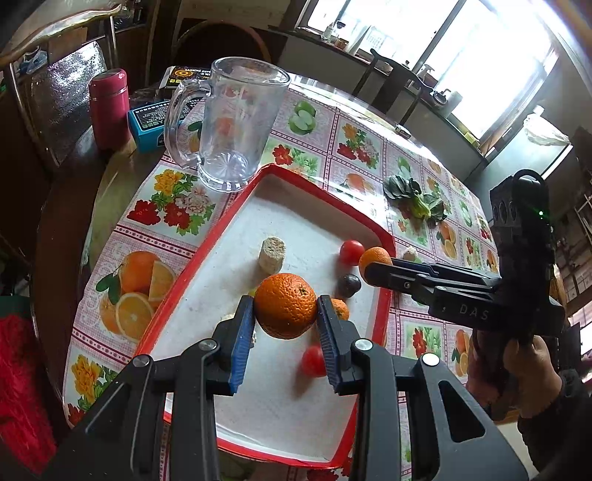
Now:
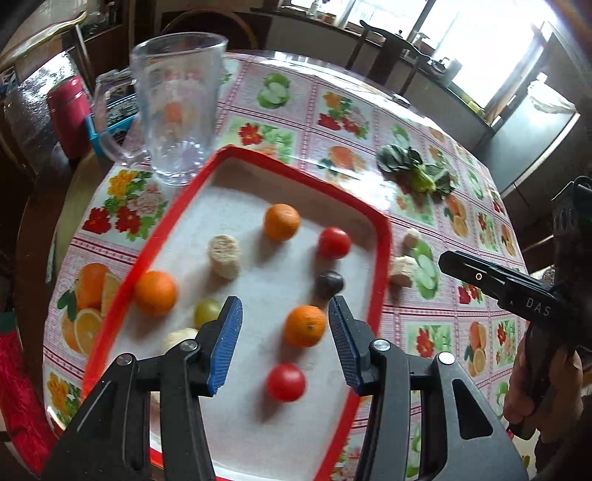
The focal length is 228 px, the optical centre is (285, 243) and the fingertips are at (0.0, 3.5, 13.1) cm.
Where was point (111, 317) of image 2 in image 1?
[166, 302]
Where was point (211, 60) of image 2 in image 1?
[277, 92]
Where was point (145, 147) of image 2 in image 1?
[198, 154]
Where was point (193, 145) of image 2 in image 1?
[236, 158]
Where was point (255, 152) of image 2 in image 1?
[291, 172]
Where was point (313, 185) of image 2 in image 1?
[336, 205]
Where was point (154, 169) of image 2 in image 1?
[201, 174]
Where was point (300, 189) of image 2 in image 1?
[325, 207]
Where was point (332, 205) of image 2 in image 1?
[350, 222]
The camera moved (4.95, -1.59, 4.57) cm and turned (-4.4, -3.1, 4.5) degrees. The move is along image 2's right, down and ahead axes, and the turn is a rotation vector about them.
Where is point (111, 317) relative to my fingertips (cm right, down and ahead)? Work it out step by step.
Match in image 1: (166, 302)
Lens distortion: too large to triangulate
Depth ≈ 12.8 cm
Right of the camera ≈ -13.1 cm
Down from the camera ≈ 5.6 cm
Offset = (right, down, depth) - fingertips = (-13.1, 5.6, 12.8) - (0.0, 3.5, 13.1) = (-13.1, 2.1, -0.3) cm
Would the fingertips close on that exact spot? no
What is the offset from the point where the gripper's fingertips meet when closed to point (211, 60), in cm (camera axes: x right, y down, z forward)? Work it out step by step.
Match in image 1: (277, 92)
Lens distortion: too large to triangulate
Depth ≈ 12.5 cm
Right of the camera ≈ -5.6 cm
Down from the camera ≈ -13.9 cm
Offset = (right, down, depth) - fingertips = (-5.6, -13.9, 12.5) - (0.0, 3.5, 13.1) = (-5.6, -17.4, -0.6) cm
Would the fingertips close on that exact spot? no
